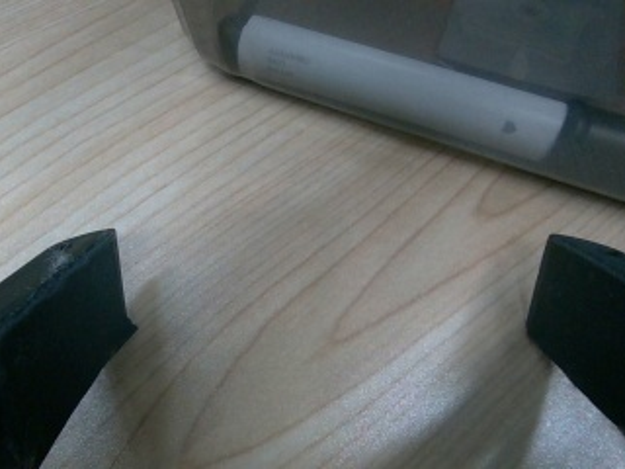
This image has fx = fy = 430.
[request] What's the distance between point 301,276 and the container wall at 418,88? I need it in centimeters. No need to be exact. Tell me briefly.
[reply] Measured in 3D, the distance from point 301,276 to the container wall at 418,88 is 5 cm.
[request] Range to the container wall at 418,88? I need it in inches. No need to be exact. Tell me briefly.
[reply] The z-distance from the camera to the container wall at 418,88 is 4 in.
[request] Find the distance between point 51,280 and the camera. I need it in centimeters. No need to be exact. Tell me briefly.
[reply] The range from the camera to point 51,280 is 6 cm.
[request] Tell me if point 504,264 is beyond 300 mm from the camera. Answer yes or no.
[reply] no
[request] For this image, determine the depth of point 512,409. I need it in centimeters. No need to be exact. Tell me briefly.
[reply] The camera sees point 512,409 at a depth of 9 cm.
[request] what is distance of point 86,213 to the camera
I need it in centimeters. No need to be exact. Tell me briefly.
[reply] In this image, the depth of point 86,213 is roughly 11 cm.
